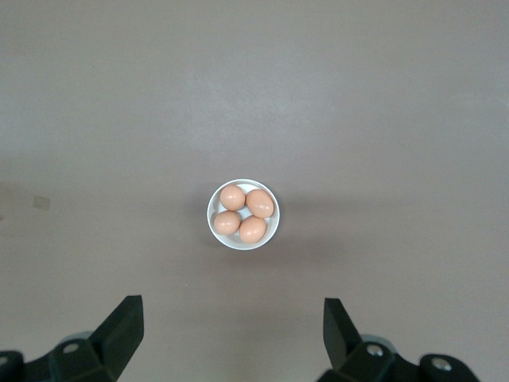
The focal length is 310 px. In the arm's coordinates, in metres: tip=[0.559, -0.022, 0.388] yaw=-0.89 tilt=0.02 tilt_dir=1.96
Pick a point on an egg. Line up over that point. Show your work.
Egg: pixel (260, 204)
Where the gripper would land: (252, 205)
Gap right in the image ≈ 0.014 m
Gap up in the image ≈ 0.001 m
Image right, in the arm's axes = (cos(yaw), sin(yaw)) = (cos(-0.89), sin(-0.89)) = (0.629, -0.777)
Image up, in the arm's axes = (-sin(yaw), cos(yaw)) = (0.777, 0.629)
Move = gap right × image right + gap up × image up = 0.014 × (0.629, -0.777) + 0.001 × (0.777, 0.629) = (0.010, -0.010) m
New position = tip + move = (0.559, -0.022) + (0.010, -0.010) = (0.569, -0.032) m
Length of the move = √(0.010² + (-0.010)²) = 0.014 m
Lined up already (within 0.02 m)? 0.014 < 0.02, so yes
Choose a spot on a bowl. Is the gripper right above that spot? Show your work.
Bowl: pixel (232, 240)
Where the gripper would land: (252, 205)
Gap right in the image ≈ -0.034 m
Gap up in the image ≈ -0.061 m
Image right, in the arm's axes = (cos(yaw), sin(yaw)) = (cos(-0.89), sin(-0.89)) = (0.629, -0.777)
Image up, in the arm's axes = (-sin(yaw), cos(yaw)) = (0.777, 0.629)
Move = gap right × image right + gap up × image up = -0.034 × (0.629, -0.777) + (-0.061) × (0.777, 0.629) = (-0.069, -0.012) m
New position = tip + move = (0.559, -0.022) + (-0.069, -0.012) = (0.490, -0.034) m
Length of the move = √((-0.069)² + (-0.012)²) = 0.070 m
Lined up (within 0.02 m)? 0.070 ≥ 0.02, so no
